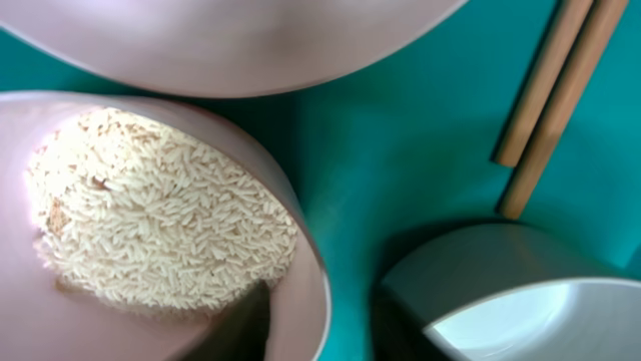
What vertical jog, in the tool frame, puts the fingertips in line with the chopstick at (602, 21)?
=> up by 7.3 cm
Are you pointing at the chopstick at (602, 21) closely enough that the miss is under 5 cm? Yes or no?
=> no
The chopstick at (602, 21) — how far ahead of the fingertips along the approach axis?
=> 4.2 cm
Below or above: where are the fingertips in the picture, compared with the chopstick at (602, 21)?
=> below
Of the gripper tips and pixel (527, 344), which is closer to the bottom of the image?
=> pixel (527, 344)
